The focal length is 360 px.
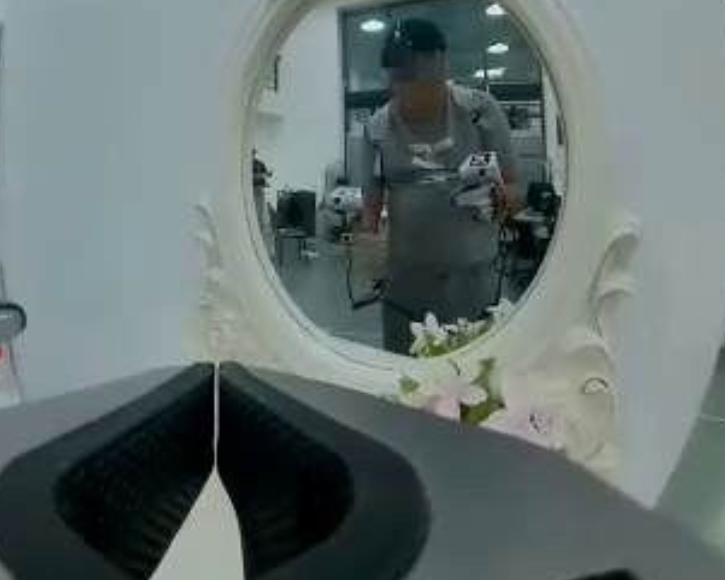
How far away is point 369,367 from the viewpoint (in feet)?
1.90

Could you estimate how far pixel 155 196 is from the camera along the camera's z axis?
0.61m

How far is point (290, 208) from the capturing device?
56.6cm

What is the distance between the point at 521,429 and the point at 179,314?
23.30 inches

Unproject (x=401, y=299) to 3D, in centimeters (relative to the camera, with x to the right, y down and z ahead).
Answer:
(5.6, 1.4, 56.8)

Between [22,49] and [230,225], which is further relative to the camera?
[22,49]

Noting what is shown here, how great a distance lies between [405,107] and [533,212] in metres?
0.21

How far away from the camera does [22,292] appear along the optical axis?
980 mm

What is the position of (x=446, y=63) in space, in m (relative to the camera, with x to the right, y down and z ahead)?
(0.127, -0.280, 0.435)

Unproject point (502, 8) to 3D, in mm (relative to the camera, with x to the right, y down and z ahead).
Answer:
(198, -321, 381)

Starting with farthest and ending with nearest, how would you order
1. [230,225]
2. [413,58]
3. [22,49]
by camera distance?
1. [22,49]
2. [230,225]
3. [413,58]

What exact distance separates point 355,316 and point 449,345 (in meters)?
0.14

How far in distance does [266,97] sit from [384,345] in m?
0.43

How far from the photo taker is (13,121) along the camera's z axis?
0.78 metres

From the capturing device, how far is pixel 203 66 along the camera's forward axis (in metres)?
0.50

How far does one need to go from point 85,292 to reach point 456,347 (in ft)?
2.90

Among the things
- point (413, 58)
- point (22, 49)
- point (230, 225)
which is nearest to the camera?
point (413, 58)

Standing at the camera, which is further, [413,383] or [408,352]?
[408,352]

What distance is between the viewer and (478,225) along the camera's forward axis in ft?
1.63

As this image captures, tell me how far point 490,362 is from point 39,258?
1237 millimetres

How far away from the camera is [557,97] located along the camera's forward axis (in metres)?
0.40

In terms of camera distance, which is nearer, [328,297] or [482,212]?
[482,212]

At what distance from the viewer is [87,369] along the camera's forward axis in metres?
0.88
